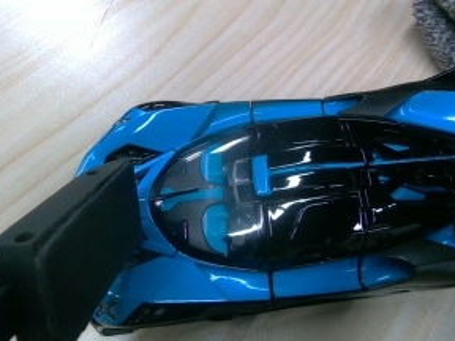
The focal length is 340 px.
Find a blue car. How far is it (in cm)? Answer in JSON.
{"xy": [299, 191], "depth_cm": 8.7}
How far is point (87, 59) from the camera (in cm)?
15.0
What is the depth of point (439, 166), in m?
0.097
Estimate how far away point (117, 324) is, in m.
0.076
